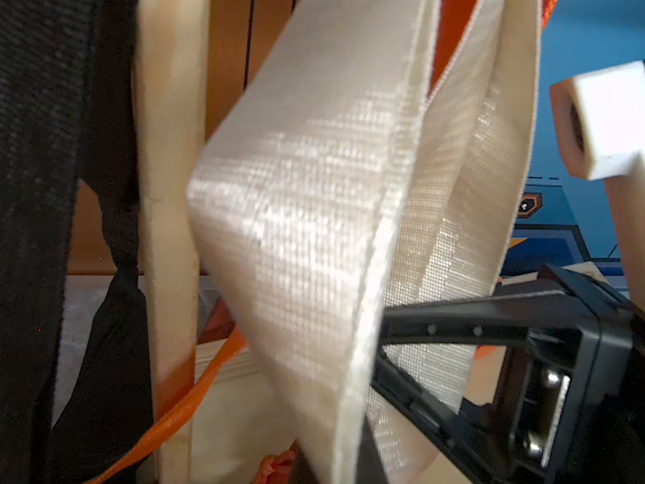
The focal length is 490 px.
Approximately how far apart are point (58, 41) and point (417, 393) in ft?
0.480

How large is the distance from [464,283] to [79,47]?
0.146 m

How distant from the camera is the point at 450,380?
18.1 cm

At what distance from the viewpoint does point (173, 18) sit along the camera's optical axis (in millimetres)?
103

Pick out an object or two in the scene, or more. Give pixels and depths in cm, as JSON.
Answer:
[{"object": "black strap", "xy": [37, 112], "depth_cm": 9.2}]

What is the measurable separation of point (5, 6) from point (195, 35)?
37 mm

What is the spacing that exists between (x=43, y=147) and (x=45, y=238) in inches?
0.80

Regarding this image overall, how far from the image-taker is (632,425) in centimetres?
14.5

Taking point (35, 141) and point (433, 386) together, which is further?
point (433, 386)

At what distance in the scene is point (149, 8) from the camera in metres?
0.100

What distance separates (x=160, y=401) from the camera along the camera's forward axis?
0.225 metres

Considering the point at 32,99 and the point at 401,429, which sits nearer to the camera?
the point at 32,99

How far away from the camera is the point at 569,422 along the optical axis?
15.5cm

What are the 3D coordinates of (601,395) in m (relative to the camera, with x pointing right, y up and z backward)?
(0.086, -0.043, -0.154)

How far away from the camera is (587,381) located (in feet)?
0.502

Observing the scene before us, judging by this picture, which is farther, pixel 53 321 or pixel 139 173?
pixel 139 173

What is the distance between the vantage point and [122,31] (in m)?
0.105

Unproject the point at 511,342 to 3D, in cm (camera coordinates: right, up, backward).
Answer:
(6.1, -2.9, -15.9)
